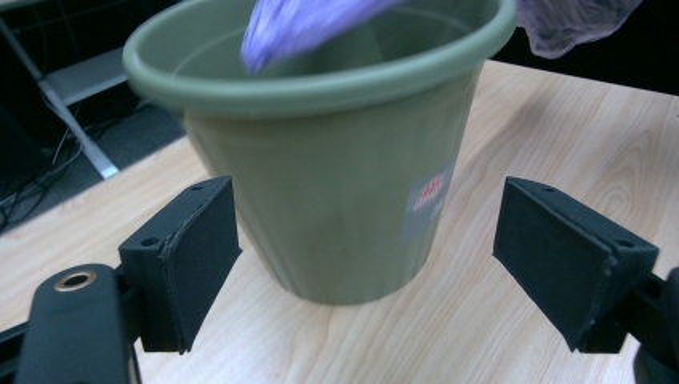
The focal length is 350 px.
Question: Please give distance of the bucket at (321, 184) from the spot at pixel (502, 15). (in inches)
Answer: 4.7 inches.

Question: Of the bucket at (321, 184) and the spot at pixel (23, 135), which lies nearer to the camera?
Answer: The bucket at (321, 184).

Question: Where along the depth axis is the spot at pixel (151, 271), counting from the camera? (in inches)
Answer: 2.5 inches.

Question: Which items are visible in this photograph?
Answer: The photograph shows a green bucket-like container, a purple item at its opening, a table, two dark gripper jaws, and some cables in the background.

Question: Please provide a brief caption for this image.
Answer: Gripper facing a green container

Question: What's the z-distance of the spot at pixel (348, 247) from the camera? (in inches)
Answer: 8.7 inches.

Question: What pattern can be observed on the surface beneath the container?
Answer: The surface displays a light wood-grain pattern.

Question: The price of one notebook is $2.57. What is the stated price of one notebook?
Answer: The stated price of one notebook is $2.57.

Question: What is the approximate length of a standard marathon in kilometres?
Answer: A standard marathon is approximately 42.2 kilometres long.

